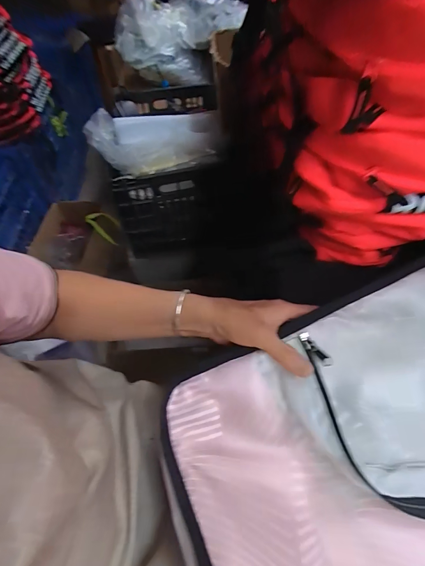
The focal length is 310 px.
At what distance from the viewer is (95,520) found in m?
0.311

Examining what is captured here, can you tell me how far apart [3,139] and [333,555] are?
1.548 metres

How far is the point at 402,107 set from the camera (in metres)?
0.283

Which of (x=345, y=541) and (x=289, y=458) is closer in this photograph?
(x=345, y=541)

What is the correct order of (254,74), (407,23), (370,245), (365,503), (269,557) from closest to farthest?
(407,23) < (269,557) < (365,503) < (370,245) < (254,74)

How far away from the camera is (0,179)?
1.215 metres

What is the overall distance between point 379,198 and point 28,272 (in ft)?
1.287

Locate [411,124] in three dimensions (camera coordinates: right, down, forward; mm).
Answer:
(186, -149, 294)

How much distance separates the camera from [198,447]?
0.322 m

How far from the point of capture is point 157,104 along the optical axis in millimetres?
1000

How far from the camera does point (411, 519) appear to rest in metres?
0.278

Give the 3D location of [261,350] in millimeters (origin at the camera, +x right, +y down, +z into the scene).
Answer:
(50, 70, 325)

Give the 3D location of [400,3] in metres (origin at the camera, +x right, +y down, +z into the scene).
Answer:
(0.131, -0.196, 0.220)

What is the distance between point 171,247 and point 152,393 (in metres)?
0.528

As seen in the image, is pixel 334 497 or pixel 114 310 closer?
pixel 334 497

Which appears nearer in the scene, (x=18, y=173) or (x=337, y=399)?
(x=337, y=399)

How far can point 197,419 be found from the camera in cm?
33.3

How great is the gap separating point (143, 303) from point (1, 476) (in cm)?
19.6

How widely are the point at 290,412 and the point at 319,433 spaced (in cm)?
3.6

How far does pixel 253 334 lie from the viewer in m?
0.322

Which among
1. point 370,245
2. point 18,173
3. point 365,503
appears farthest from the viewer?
point 18,173

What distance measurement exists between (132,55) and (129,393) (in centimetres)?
117.2

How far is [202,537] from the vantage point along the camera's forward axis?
26.7 cm
